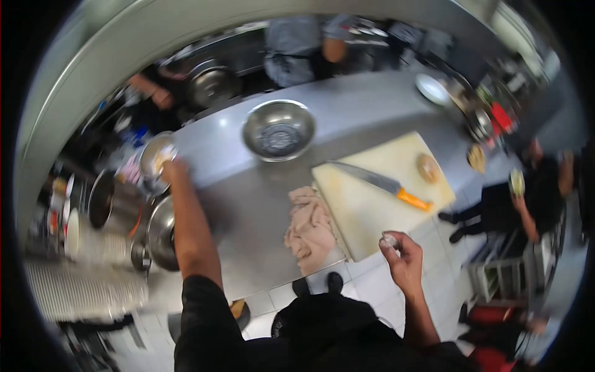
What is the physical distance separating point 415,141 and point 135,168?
1172mm

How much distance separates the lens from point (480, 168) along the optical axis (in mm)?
613

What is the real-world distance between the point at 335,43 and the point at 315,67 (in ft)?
0.614

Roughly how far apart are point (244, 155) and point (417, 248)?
0.600 m

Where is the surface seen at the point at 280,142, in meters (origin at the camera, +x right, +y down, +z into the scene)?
(-0.074, -0.154, 0.607)

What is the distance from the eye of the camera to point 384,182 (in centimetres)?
53.9

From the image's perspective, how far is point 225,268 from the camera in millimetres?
479

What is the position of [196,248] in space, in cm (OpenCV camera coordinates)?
(-19.1, 10.6, 29.0)

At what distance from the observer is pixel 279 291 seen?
120.7cm

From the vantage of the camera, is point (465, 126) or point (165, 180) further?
point (465, 126)

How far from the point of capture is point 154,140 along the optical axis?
0.503 meters

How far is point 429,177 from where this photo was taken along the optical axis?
52.3 centimetres

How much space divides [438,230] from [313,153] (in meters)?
1.416

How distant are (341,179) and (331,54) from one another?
1.623ft

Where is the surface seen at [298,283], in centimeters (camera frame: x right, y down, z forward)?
(-3.4, 66.2, 121.7)

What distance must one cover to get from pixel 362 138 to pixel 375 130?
2.52 inches

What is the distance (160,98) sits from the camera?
730 mm

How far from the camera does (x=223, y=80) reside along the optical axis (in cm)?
108.9

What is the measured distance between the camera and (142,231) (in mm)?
404
